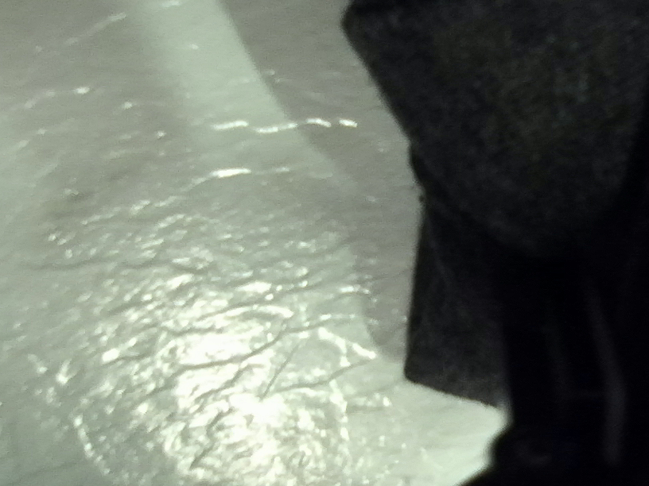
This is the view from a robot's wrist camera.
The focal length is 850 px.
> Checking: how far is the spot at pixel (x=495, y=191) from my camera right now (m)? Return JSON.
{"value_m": 0.135}
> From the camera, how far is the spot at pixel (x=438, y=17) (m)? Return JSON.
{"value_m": 0.131}
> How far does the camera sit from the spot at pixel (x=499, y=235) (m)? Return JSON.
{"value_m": 0.140}
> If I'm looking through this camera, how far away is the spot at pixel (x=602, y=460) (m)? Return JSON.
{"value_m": 0.103}
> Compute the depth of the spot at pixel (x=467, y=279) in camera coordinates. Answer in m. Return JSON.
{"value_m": 0.150}
